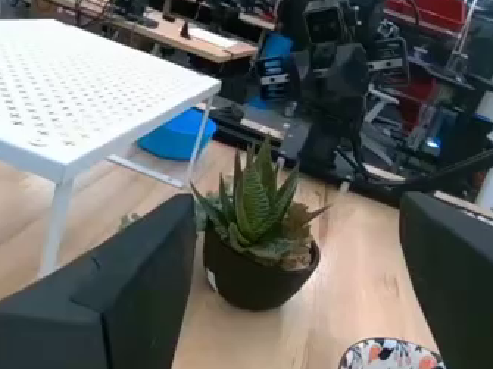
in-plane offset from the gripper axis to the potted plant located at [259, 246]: Left: 1.0 centimetres, then down: 14.7 centimetres.
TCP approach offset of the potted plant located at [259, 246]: 21.5 centimetres.
